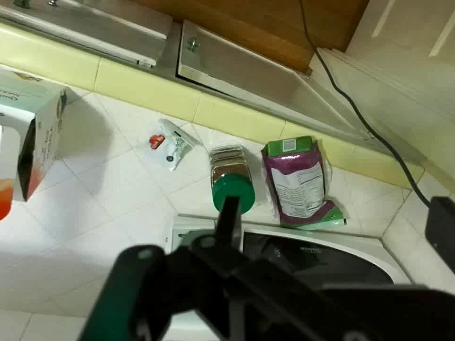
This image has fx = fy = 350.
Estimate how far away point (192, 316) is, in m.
0.46
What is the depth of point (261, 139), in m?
0.64
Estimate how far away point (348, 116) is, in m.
0.91
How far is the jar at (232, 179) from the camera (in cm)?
55.5
